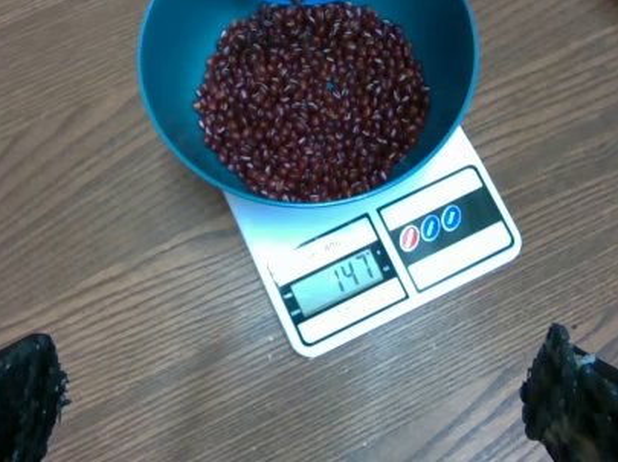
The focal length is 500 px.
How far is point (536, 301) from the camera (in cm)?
30.3
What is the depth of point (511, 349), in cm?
29.5
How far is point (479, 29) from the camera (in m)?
0.358
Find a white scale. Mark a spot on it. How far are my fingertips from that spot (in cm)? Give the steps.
Where the fingertips would meet: pixel (299, 364), depth ~ 9.5 cm
White scale: pixel (357, 261), depth ~ 29.5 cm
Forward = object depth - fingertip depth = 29.5 - 9.5 = 20.0 cm
Right of the fingertips ~ 3.3 cm
Down from the fingertips ~ 0.9 cm
Total distance = sqrt(forward**2 + right**2 + down**2) = sqrt(20.0**2 + 3.3**2 + 0.9**2) = 20.3 cm
